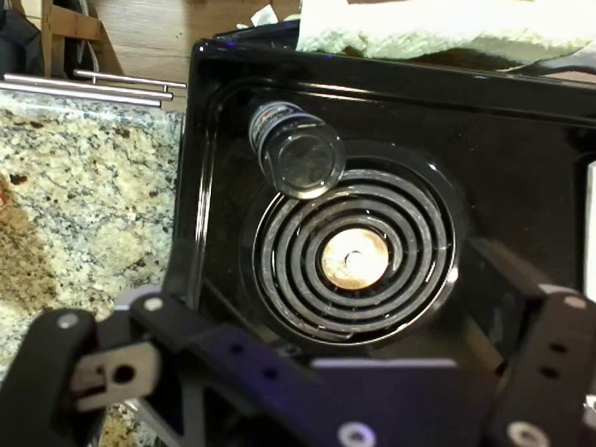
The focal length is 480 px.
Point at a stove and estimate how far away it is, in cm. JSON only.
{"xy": [326, 270], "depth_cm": 38.4}
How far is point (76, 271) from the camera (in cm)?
44.2
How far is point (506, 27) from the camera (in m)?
0.41
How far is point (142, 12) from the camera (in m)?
1.17
